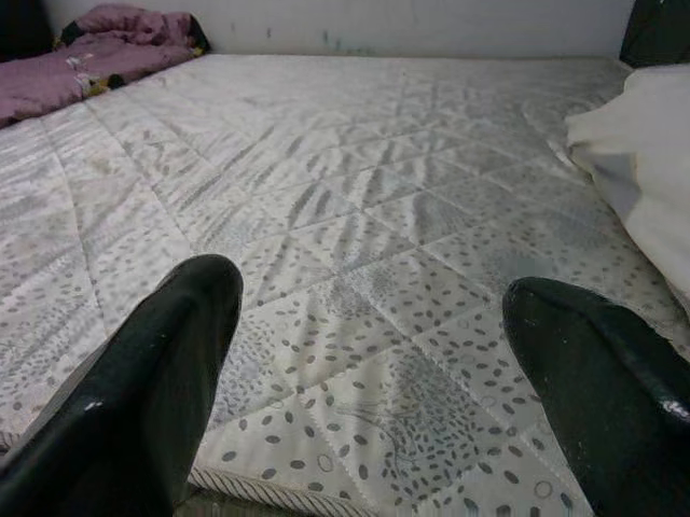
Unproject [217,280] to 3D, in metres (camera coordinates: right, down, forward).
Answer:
(-0.027, 0.005, 0.091)

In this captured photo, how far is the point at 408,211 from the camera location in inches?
20.07

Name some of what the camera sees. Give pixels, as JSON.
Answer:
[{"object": "purple blanket", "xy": [109, 44]}]

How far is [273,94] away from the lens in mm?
966

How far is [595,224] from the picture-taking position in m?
0.484

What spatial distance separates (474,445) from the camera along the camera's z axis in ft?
0.867

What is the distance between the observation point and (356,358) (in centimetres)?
32.2

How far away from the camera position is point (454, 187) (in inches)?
22.12

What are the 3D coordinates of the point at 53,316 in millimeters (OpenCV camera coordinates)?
(-246, 49, 368)

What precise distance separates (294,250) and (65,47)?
144.4 centimetres

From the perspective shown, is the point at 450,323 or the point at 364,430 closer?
the point at 364,430

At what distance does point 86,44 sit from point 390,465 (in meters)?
1.594

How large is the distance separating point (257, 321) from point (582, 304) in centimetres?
30.6

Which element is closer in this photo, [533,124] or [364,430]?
[364,430]

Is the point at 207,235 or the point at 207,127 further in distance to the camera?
the point at 207,127

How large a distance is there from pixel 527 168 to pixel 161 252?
49.0 cm

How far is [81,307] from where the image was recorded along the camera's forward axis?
377mm

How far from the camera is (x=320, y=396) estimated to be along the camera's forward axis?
0.295 m
